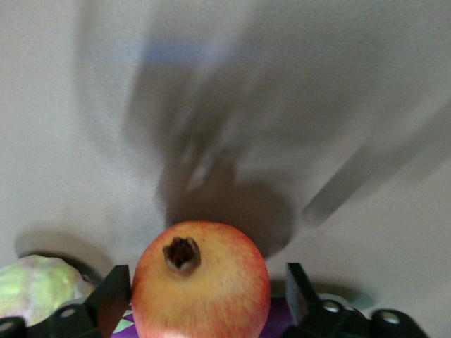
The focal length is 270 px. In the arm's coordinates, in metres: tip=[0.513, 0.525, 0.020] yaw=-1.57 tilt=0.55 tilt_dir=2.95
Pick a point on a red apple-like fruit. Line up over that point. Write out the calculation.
Red apple-like fruit: pixel (201, 282)
Spot straight below the gripper: (214, 241)
Offset right in the image ≈ 0.002 m
Offset up in the image ≈ 0.029 m (measured parallel to the ground, though from here the point appears below the landing spot)
Image right, in the arm's axes = (cos(yaw), sin(yaw)) = (cos(-1.57), sin(-1.57)) = (0.001, -1.000)
Image up, in the arm's axes = (-sin(yaw), cos(yaw)) = (1.000, 0.001)
Move = offset right × image right + offset up × image up = 0.002 × (0.001, -1.000) + 0.029 × (1.000, 0.001) = (0.029, -0.002) m
Target = tip + move = (0.513, 0.525) + (0.029, -0.002) = (0.542, 0.523) m
Length of the move = √(0.029² + (-0.002)²) = 0.029 m
Lined up before the move (within 0.02 m)? 0.029 ≥ 0.02, so no
